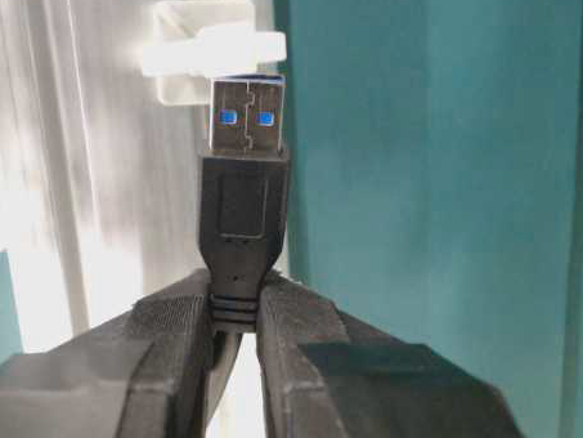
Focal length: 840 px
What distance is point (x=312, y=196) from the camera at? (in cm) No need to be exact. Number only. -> 21
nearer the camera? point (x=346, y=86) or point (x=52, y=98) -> point (x=52, y=98)
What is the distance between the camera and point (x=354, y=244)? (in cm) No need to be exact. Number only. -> 22
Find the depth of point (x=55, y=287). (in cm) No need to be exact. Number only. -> 18
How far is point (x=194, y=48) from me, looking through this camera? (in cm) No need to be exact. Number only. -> 16
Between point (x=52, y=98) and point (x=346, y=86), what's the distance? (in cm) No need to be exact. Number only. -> 7
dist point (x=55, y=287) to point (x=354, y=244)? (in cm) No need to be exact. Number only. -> 8
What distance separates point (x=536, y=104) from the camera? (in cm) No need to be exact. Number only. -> 22
